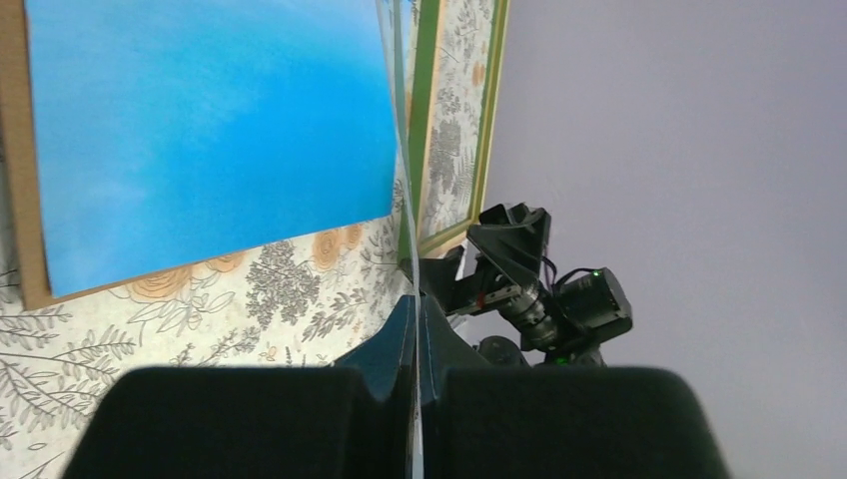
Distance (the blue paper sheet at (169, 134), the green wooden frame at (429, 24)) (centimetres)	31.9
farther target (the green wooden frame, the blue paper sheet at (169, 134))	green wooden frame
